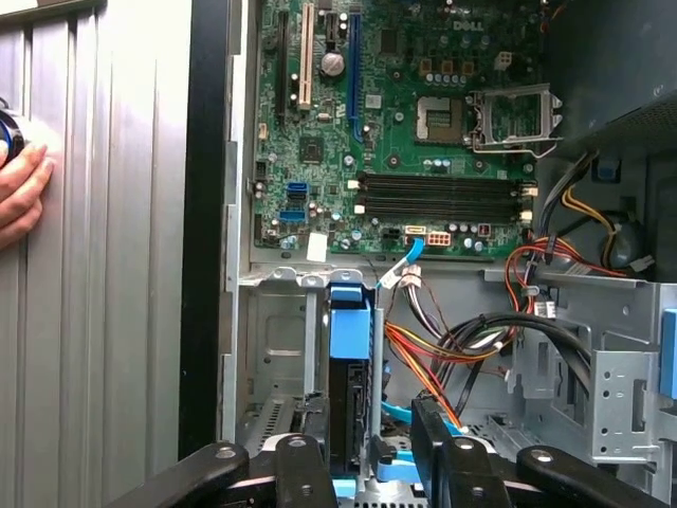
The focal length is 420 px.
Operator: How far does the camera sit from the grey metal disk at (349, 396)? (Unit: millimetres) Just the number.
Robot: 227
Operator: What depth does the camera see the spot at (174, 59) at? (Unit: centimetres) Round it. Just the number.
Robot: 38
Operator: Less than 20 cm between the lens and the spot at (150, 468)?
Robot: Nope.
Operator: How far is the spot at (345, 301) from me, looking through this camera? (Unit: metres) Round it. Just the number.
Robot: 0.22
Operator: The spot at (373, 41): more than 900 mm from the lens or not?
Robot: Nope.
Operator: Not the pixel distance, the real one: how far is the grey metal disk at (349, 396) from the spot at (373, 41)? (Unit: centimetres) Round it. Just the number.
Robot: 30
